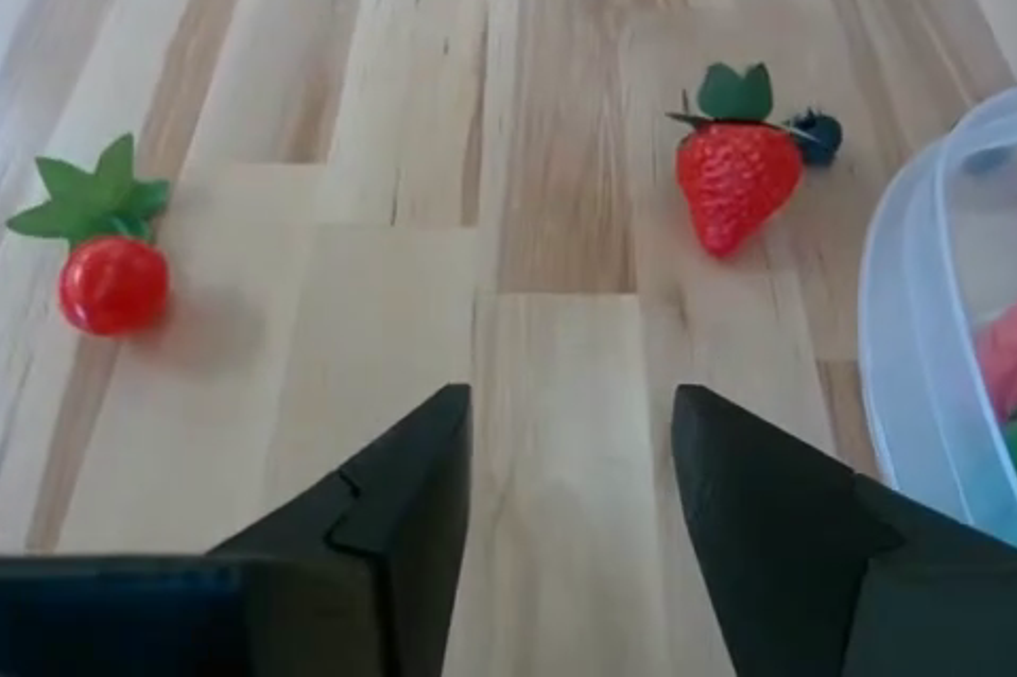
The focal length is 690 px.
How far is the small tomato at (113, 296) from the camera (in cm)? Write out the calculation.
Physical size ≈ 2.4 cm
Endpoints: (113, 236), (113, 336)
Size in the image = 336 - 236 = 100 px
Depth = focal length × physical size / size in the image = 690 × 2.4 / 100 = 16.6 cm
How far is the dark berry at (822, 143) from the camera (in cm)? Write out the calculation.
Physical size ≈ 1.7 cm
Endpoints: (807, 109), (831, 163)
Size in the image = √((831 - 807)² + (163 - 109)²) = 59 px
Depth = focal length × physical size / size in the image = 690 × 1.7 / 59 = 19.9 cm
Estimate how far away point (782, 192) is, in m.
0.18
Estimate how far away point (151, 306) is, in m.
0.17
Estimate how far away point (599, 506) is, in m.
0.15
